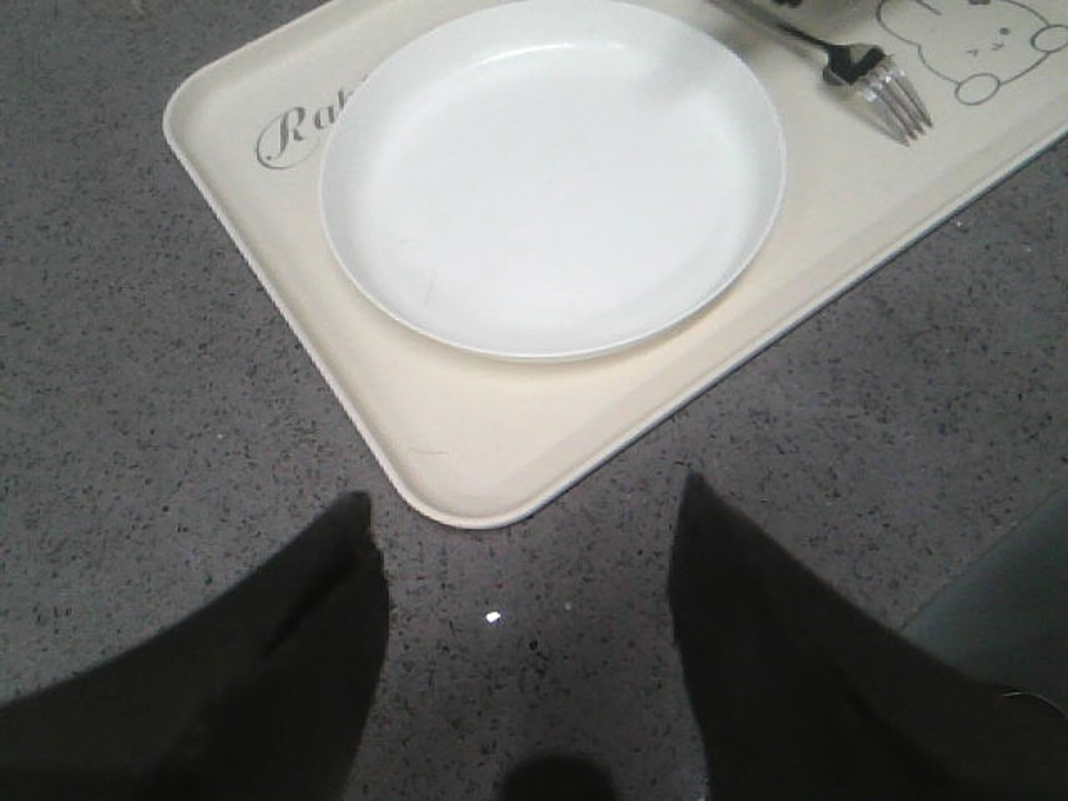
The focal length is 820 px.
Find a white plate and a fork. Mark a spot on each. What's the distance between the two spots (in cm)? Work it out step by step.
White plate: at (554, 174), depth ≈ 34.1 cm
Fork: at (861, 67), depth ≈ 34.9 cm
Difference in the image plane ≈ 13.8 cm
Depth difference = 34.9 - 34.1 = 0.8 cm
Straight-line distance = √(difference in the image plane² + depth difference²) = √(13.8² + 0.8²) = 13.8 cm
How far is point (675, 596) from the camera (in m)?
0.12
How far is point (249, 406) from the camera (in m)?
0.31
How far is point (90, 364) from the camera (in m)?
0.32
